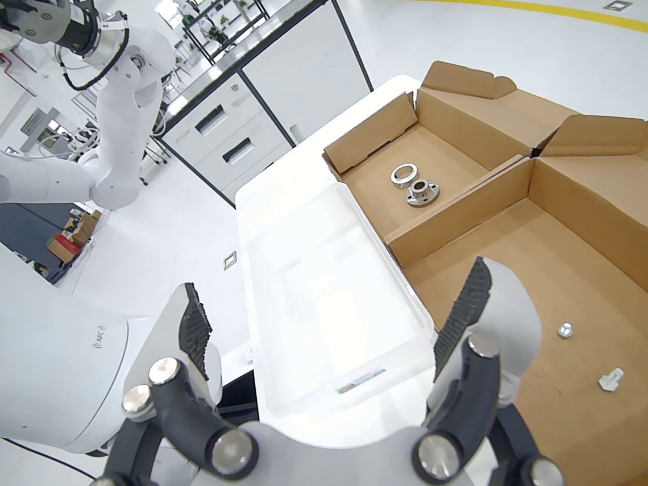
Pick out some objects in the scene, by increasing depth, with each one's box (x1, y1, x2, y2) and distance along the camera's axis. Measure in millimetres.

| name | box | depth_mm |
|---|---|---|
| white plastic bolt | [599, 368, 624, 392] | 230 |
| translucent plastic tray | [248, 183, 434, 417] | 414 |
| brown cardboard box | [325, 61, 576, 242] | 443 |
| silver metal ring | [391, 163, 418, 189] | 515 |
| brown cardboard box | [47, 239, 76, 263] | 3196 |
| brown cardboard box | [71, 222, 92, 247] | 3723 |

